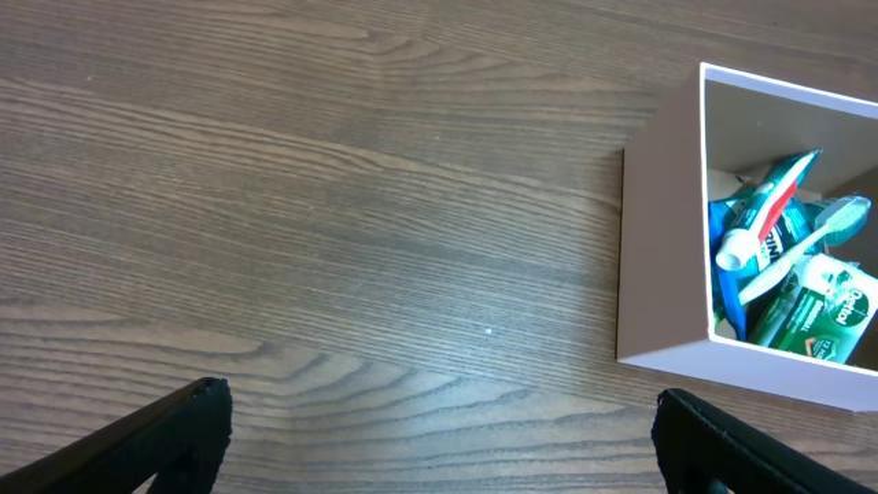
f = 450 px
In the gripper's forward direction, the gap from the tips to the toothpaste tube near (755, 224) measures 19.6 centimeters.
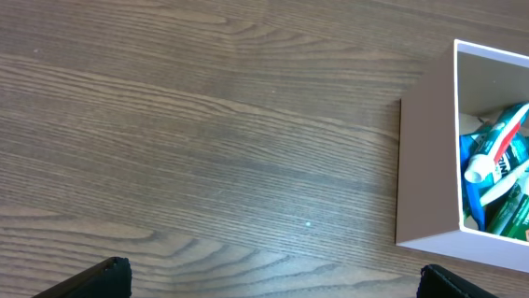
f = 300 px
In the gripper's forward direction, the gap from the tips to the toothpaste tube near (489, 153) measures 19.2 centimeters.
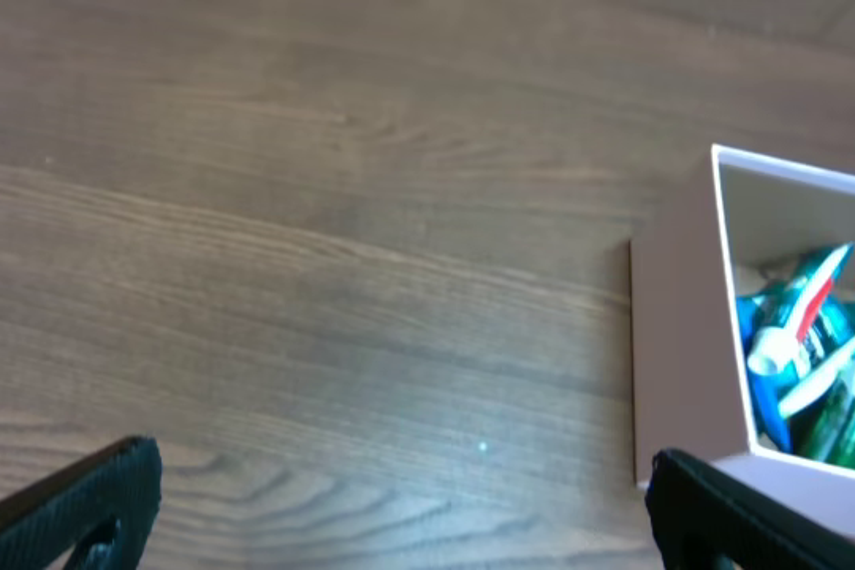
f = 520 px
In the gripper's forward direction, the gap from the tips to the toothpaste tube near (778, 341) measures 17.2 centimeters.
